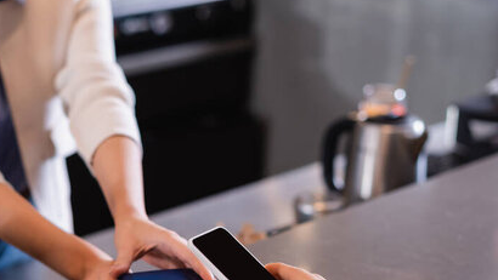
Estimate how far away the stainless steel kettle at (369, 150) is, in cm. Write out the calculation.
Endpoints: (368, 84), (368, 199)
True size: about 23.8 cm
Size in pixels = 199 - 84 = 115 px
Focal length: about 720 px
Distance from the camera = focal length * true size / size in pixels = 720 * 23.8 / 115 = 149.0 cm
